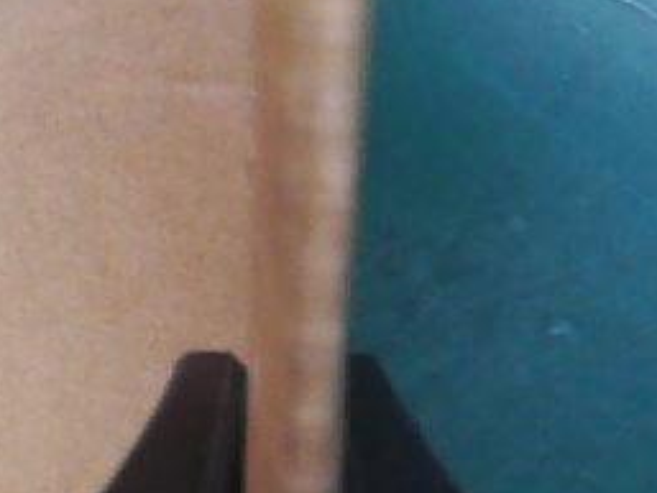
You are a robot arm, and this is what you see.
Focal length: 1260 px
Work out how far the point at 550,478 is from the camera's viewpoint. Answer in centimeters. 18.8cm
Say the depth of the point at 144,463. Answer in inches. 3.8in
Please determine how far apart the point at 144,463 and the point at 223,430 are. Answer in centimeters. 0.8cm
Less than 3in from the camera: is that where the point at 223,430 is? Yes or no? no
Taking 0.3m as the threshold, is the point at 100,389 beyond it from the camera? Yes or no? no
